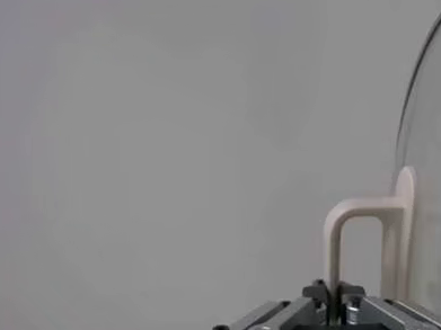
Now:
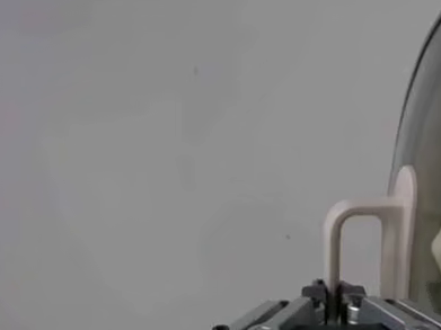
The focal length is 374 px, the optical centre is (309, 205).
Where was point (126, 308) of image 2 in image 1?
[176, 274]
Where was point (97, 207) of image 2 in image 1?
[163, 173]
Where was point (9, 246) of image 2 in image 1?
[75, 201]
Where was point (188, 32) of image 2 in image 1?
[273, 17]
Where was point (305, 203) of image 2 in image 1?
[362, 191]
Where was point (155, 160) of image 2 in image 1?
[224, 134]
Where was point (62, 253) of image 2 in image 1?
[123, 214]
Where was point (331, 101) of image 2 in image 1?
[399, 96]
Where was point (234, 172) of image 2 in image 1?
[297, 154]
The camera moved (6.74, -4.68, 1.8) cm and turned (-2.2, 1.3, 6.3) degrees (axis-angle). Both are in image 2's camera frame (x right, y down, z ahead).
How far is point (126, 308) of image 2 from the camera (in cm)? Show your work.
In image 1: (176, 274)
Lens distortion: small
With the camera's turn undone = (176, 274) rotated by (2.2, -1.3, -6.3) degrees = (175, 274)
Shift in x = 175 - 126 = 49 px
Pixels from centre = 175 - 309 = -134 px
Depth = (focal length × move right - pixels from centre × move ahead) / shift = (374 × 6.74 - (-134) × 1.8) / 49 = (2520.76 - (-241.2)) / 49 = 2761.96 / 49 = 56.4 cm
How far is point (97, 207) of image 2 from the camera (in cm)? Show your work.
In image 1: (163, 173)
Lens distortion: small
With the camera's turn undone = (163, 173) rotated by (2.2, -1.3, -6.3) degrees = (149, 175)
Shift in x = 149 - 97 = 52 px
Pixels from centre = 149 - 309 = -160 px
Depth = (focal length × move right - pixels from centre × move ahead) / shift = (374 × 6.74 - (-160) × 1.8) / 52 = (2520.76 - (-288)) / 52 = 2808.76 / 52 = 54.0 cm
